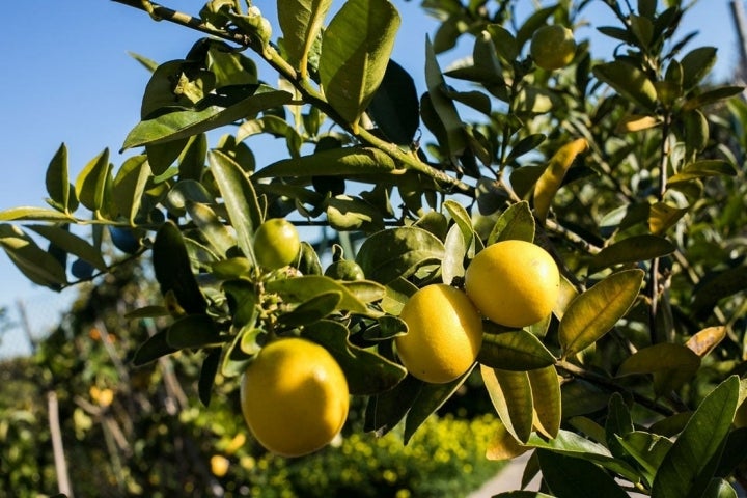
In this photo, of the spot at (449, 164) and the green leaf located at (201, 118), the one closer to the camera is the green leaf located at (201, 118).
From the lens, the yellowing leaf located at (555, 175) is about 0.765 meters away.
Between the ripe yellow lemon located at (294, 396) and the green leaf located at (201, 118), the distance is 0.192 meters.
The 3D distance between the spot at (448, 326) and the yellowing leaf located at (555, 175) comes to 0.234 meters.
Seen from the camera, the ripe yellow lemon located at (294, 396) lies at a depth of 0.515 meters.
